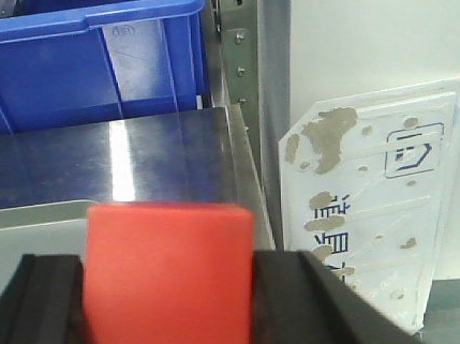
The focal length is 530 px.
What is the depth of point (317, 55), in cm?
78.6
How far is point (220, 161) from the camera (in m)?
0.513
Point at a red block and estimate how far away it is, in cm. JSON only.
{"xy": [166, 299], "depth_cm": 10.3}
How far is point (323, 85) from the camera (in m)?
0.816
